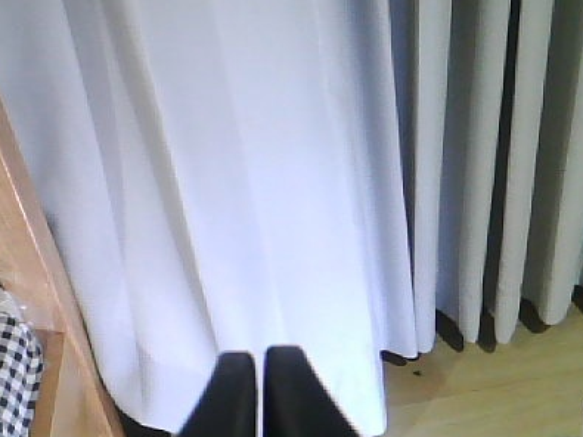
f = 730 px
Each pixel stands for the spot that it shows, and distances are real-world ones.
Between pixel x=403, y=303 and pixel x=369, y=434, the distance is 229 mm.
Measured from the camera, pixel x=369, y=434 is 1179 mm away.
The Euclidean distance from pixel x=107, y=346 to pixel x=397, y=93 measures 549 mm.
From the viewpoint of this photo, pixel x=253, y=105 is 906 mm away.
